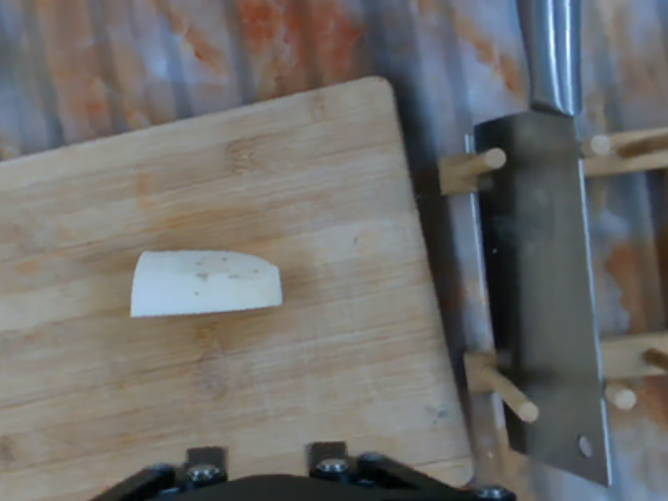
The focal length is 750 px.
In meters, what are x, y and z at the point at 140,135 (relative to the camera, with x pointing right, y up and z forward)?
(-0.113, 0.067, 0.429)

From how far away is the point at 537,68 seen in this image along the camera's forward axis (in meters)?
0.358

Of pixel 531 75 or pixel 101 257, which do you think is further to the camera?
pixel 101 257

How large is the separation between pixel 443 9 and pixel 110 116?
0.678 feet

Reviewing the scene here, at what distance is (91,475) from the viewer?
432 mm

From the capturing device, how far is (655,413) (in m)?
0.442

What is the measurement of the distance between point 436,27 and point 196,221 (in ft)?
0.587

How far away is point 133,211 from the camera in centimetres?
42.9

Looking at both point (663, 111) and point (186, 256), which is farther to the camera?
point (663, 111)

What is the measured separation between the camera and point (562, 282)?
1.215 feet

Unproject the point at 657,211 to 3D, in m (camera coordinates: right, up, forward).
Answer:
(0.182, 0.022, 0.440)

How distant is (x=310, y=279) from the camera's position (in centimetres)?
42.8

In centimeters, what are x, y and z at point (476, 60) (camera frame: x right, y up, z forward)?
(8.2, 10.9, 44.2)

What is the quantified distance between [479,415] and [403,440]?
49mm

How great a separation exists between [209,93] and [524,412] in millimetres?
252

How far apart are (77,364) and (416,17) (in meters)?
0.284

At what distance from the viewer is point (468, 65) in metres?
0.442

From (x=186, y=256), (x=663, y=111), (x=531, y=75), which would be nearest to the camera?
(x=531, y=75)

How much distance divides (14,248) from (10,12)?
0.145 metres

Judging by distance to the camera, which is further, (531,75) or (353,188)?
(353,188)

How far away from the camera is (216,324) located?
42.9 centimetres

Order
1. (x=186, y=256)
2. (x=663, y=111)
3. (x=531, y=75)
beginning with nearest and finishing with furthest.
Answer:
1. (x=531, y=75)
2. (x=186, y=256)
3. (x=663, y=111)

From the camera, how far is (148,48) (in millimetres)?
445
